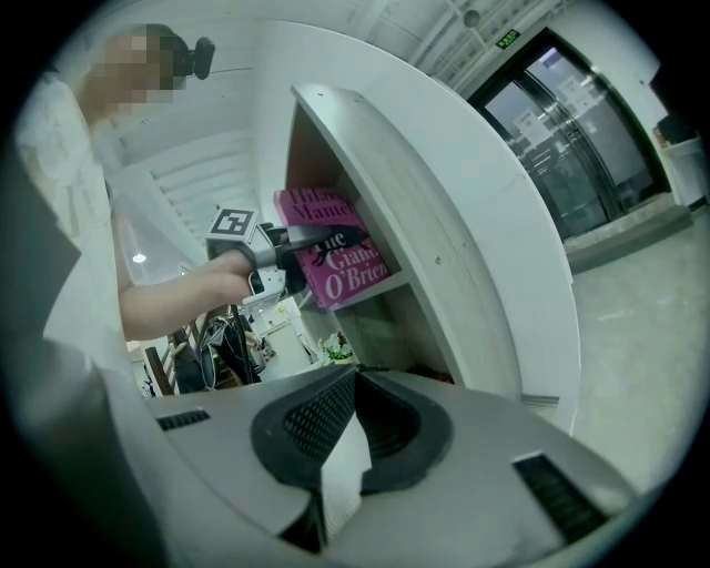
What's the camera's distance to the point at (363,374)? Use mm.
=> 96 millimetres
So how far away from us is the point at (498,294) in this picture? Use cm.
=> 18.9 centimetres
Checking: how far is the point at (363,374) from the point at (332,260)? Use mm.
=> 235 millimetres
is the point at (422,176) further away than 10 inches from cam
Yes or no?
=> no
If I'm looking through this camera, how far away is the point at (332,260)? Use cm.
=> 30.5 centimetres
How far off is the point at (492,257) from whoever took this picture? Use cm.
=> 18.3 centimetres
